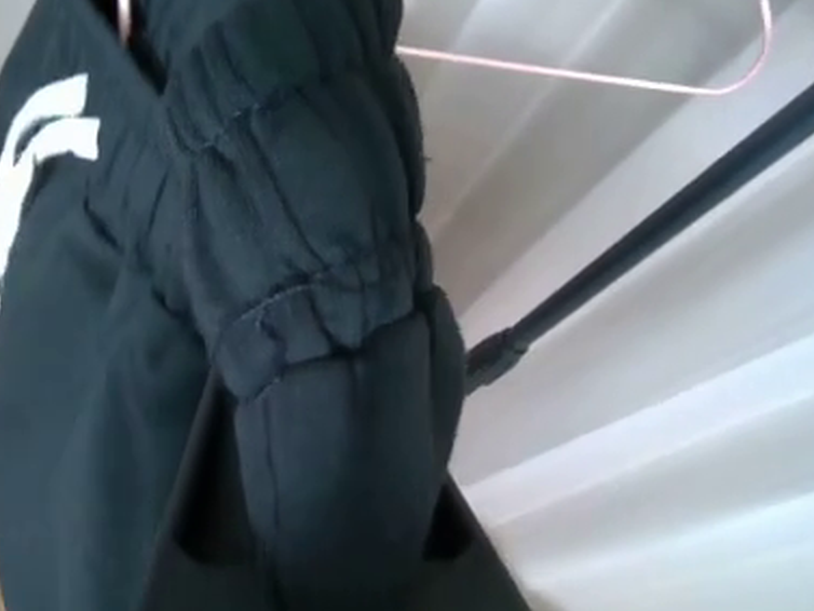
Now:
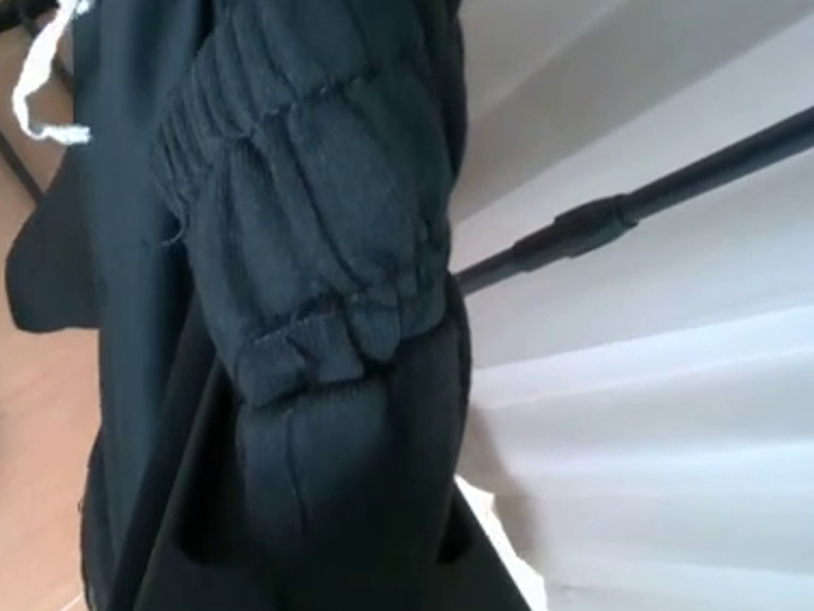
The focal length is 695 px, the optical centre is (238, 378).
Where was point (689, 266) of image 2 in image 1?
[618, 362]
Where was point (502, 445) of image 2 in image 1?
[514, 557]
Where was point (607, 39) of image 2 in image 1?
[489, 194]
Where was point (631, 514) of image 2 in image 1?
[653, 602]
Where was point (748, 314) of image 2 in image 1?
[680, 394]
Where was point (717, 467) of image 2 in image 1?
[710, 539]
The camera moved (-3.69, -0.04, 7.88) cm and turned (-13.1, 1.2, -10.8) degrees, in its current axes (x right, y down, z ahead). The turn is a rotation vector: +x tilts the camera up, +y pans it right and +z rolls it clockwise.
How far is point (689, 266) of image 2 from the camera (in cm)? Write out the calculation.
Same point in image 1: (618, 362)
Lens distortion: too large to triangulate
Depth by eye ≈ 74.6 cm
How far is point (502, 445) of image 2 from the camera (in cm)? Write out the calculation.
Same point in image 1: (514, 557)
Lens distortion: small
Without the rotation = (514, 557) rotated by (13.1, -1.2, 10.8) degrees = (465, 439)
Parallax in x = 465 − 502 = -37 px
Pixels from centre = 465 − 238 = 227 px
Depth = (focal length × move right − pixels from centre × move ahead) ÷ parallax = (695 × (-3.69) − 227 × 7.88) ÷ (-37) = (-2564.55 − 1788.76) ÷ (-37) = -4353.31 ÷ (-37) = 117.7 cm
